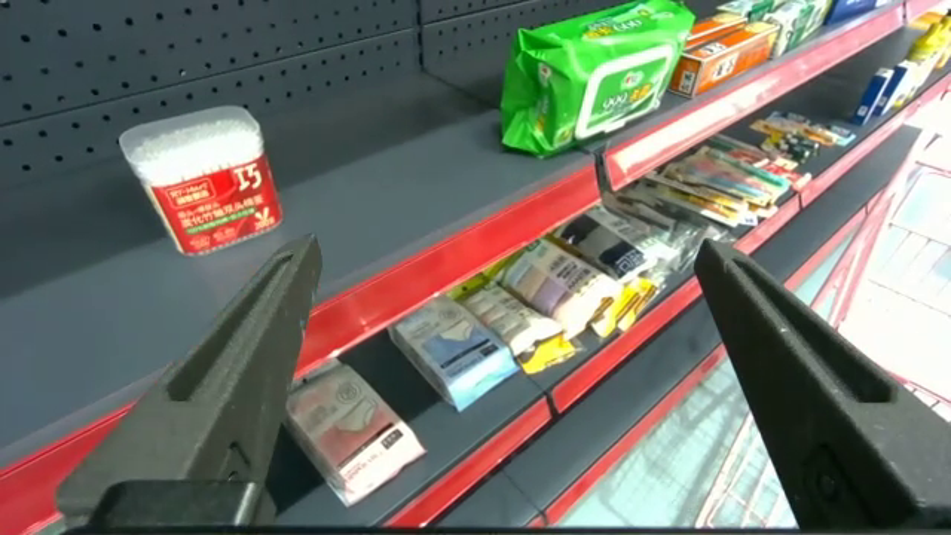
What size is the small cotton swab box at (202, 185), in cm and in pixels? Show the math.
Real size ≈ 9.9 cm
Edges: (184, 115), (219, 247)
Size in pixels = sqrt((219 - 184)^2 + (247 - 115)^2) = 137 px
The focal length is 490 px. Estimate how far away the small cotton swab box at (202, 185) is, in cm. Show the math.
Distance = focal length * real size / size in pixels = 490 * 9.9 / 137 = 35.4 cm
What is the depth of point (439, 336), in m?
0.791
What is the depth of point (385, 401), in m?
0.754
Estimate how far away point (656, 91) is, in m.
0.499
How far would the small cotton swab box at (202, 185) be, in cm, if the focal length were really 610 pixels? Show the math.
Distance = focal length * real size / size in pixels = 610 * 9.9 / 137 = 44.1 cm
